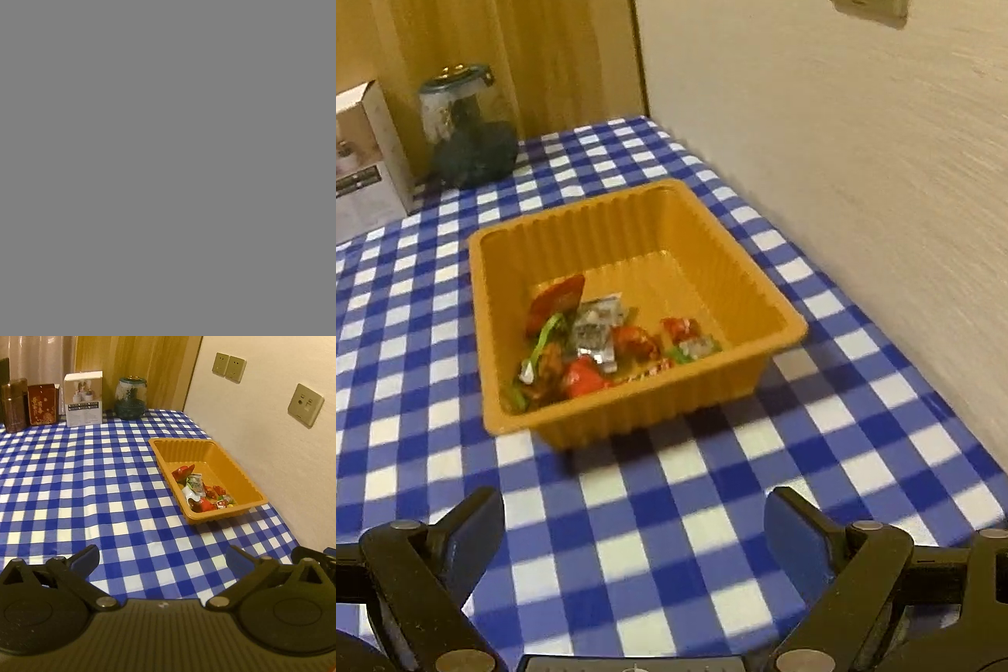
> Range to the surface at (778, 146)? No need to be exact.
about 540 mm
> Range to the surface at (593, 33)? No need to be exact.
about 798 mm
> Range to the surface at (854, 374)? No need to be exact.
about 421 mm
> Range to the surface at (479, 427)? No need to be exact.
about 421 mm
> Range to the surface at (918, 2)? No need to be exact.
about 289 mm
